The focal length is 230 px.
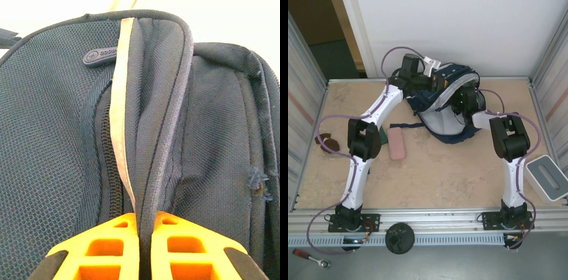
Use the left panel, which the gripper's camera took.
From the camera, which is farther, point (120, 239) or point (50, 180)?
point (50, 180)

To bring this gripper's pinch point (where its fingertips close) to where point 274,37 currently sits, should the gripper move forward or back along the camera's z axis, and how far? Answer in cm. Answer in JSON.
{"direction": "forward", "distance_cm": 36.0}

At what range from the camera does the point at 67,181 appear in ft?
0.395

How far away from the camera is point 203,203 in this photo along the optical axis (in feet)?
0.341

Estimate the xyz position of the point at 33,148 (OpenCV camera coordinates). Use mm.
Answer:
(-61, 5, 132)

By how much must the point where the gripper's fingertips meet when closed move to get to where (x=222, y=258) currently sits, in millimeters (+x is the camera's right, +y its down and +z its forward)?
(18, -4, -35)

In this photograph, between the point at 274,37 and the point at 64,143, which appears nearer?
the point at 64,143

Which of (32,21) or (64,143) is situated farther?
(32,21)

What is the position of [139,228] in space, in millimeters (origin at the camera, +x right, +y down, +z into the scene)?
(0, 28, 73)

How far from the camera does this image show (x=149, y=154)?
0.276 feet

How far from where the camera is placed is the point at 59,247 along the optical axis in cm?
6.6

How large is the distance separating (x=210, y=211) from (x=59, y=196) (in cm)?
7.5

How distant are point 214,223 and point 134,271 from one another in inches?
2.21

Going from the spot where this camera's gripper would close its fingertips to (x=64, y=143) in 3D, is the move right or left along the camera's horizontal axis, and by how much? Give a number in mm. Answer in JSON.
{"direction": "left", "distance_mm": 46}

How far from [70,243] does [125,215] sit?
24 mm

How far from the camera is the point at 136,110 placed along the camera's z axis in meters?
0.103

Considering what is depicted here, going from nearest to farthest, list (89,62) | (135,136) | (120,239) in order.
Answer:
(120,239), (135,136), (89,62)

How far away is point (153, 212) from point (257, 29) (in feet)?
1.687

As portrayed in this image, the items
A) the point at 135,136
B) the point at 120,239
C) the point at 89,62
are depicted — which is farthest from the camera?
the point at 89,62

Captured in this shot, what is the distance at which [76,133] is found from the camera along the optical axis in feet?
0.421

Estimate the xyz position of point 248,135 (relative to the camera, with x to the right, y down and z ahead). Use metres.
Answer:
(0.052, -0.002, 0.109)

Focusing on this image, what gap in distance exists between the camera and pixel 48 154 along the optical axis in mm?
128

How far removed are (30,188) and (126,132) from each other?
64 millimetres

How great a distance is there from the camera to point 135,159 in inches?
3.71

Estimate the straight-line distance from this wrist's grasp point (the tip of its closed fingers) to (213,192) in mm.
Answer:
35

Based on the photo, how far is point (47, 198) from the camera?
0.385 feet
